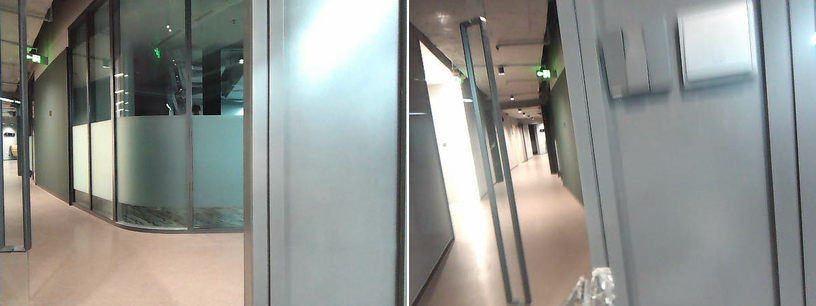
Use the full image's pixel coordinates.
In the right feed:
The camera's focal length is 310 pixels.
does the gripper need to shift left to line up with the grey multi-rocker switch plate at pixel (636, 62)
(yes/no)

No.

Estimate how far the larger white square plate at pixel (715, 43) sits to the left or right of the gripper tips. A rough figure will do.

Right 5 inches.

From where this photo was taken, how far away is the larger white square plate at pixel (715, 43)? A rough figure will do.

14 inches.

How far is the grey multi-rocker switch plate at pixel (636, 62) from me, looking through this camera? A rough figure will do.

15 inches.

